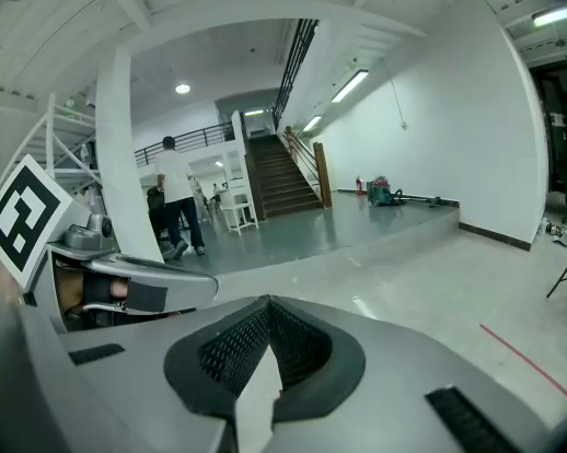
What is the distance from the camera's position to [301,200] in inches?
134.03

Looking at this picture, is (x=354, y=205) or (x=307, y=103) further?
(x=307, y=103)

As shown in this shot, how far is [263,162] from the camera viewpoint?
456.9cm

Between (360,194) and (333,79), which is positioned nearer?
(333,79)

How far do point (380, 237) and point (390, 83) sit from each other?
2749 mm

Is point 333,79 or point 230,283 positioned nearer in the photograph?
point 230,283

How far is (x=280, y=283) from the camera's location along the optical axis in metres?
1.401

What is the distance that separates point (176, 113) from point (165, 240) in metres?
6.237

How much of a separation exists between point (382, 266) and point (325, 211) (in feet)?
5.083

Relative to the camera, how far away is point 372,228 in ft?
5.741

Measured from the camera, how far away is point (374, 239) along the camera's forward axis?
58.25 inches

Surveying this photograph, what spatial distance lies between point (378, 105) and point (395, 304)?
11.074 feet

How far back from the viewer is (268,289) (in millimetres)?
1397

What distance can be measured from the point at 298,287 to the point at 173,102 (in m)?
7.989

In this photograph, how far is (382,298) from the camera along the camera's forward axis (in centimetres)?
110.7

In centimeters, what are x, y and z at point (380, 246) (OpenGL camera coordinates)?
(93.8, -20.2, -148.7)

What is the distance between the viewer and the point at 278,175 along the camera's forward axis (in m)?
4.059

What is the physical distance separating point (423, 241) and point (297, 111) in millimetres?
4012

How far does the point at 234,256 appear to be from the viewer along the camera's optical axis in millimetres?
1657

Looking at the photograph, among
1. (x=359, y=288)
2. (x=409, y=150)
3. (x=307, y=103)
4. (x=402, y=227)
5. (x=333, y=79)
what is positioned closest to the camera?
(x=359, y=288)

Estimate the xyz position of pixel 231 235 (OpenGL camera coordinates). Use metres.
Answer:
(-0.789, -0.146, -2.430)

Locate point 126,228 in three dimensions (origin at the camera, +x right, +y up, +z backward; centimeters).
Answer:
(-121.8, -3.0, -97.1)

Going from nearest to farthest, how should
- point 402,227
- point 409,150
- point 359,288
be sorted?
1. point 359,288
2. point 402,227
3. point 409,150
